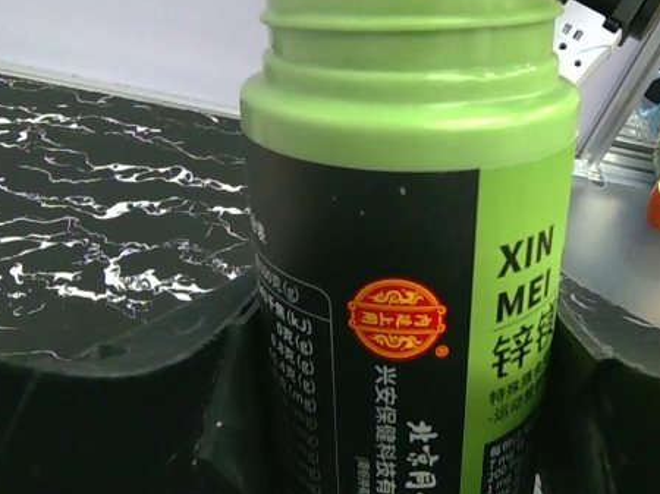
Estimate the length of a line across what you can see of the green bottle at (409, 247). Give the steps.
Real size: about 4.4 cm
Edges: (257, 247), (562, 247)
Apparent size = 562 - 257 = 305 px
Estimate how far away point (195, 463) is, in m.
0.071
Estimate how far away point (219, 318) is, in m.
0.090
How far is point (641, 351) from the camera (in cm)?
7.6
